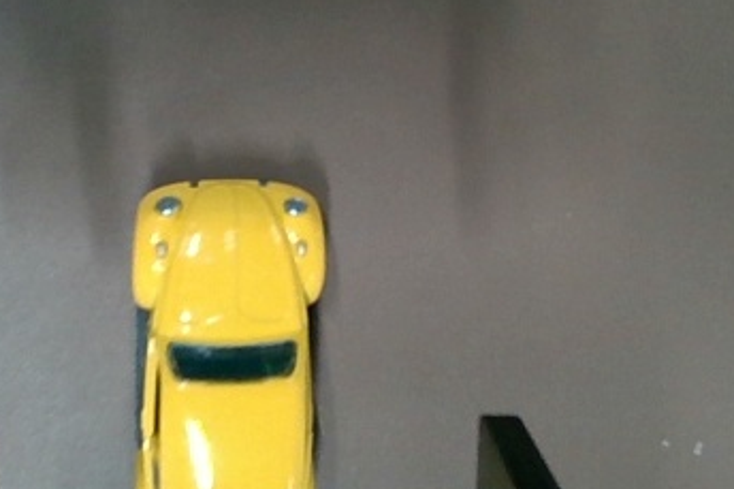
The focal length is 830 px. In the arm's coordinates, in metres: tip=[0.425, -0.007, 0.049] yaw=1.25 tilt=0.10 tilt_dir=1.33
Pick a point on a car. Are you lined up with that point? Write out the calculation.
Car: at (229, 257)
Where the gripper would land: (237, 368)
Gap right in the picture ≈ -0.001 m
Gap up in the picture ≈ 0.026 m
Picture right, in the arm's axes = (cos(yaw), sin(yaw)) = (cos(1.25), sin(1.25)) = (0.315, 0.949)
Picture up, in the arm's axes = (-sin(yaw), cos(yaw)) = (-0.949, 0.315)
Move = gap right * picture right + gap up * picture up = -0.001 * (0.315, 0.949) + 0.026 * (-0.949, 0.315) = (-0.025, 0.007) m
New position = tip + move = (0.425, -0.007) + (-0.025, 0.007) = (0.400, 0.000) m
Distance to move = sqrt((-0.025)^2 + 0.007^2) = 0.026 m
Lined up (within 0.02 m)? 0.026 >= 0.02, so no
